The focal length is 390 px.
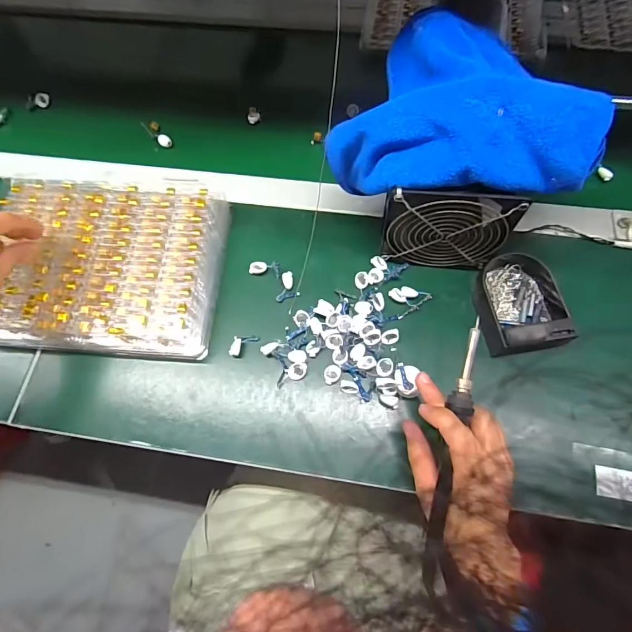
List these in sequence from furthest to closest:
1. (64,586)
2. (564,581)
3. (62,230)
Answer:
(64,586) → (564,581) → (62,230)

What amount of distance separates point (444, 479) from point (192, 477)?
42.56 inches

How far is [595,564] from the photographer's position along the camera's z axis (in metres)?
0.51

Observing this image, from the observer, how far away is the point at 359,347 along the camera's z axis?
405 millimetres

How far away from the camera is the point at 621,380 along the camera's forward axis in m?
0.44

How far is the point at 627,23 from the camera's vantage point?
0.56m

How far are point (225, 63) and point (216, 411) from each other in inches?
46.32

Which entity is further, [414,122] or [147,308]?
[147,308]

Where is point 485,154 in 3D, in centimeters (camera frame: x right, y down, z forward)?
(13.5, -12.8, 31.0)

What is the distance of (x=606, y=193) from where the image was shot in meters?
0.50

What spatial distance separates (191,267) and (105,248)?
10.1 cm

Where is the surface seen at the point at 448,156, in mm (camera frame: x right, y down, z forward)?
(106, -127, 312)

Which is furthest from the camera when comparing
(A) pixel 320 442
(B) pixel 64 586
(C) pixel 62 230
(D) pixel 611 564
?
(B) pixel 64 586

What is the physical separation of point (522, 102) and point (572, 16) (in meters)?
0.46

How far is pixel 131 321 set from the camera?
1.288 ft

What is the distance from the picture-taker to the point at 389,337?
40.8cm

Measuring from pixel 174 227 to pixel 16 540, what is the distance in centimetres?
92.0

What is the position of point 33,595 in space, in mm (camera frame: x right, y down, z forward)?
(-621, 614, 859)

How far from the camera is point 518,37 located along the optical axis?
1.854 ft

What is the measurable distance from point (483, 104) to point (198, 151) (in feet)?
3.97

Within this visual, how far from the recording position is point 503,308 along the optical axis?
41.1 cm

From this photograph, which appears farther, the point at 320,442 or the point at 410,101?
the point at 320,442

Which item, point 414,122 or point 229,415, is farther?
point 229,415
